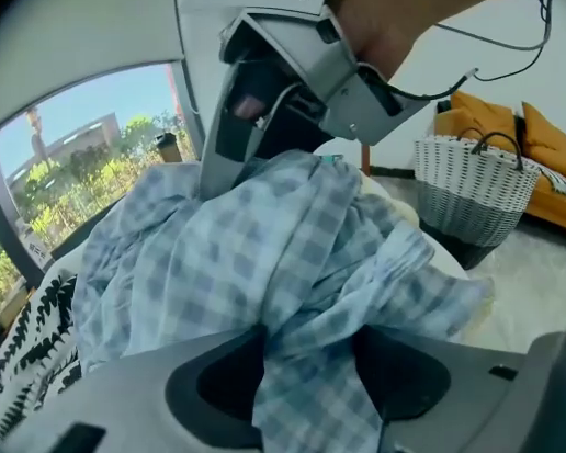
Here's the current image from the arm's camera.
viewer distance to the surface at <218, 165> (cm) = 10
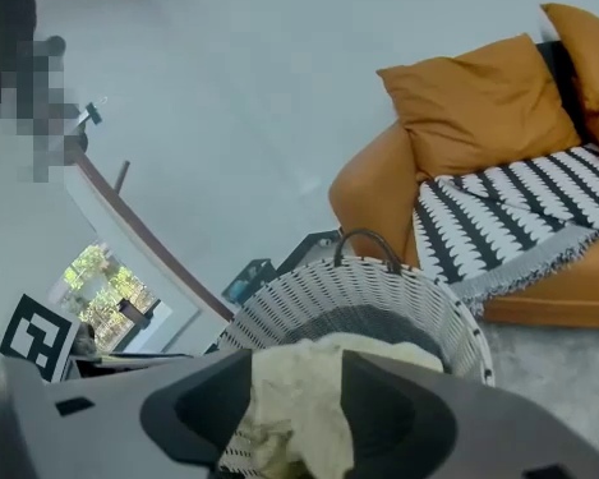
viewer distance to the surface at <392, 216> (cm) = 34
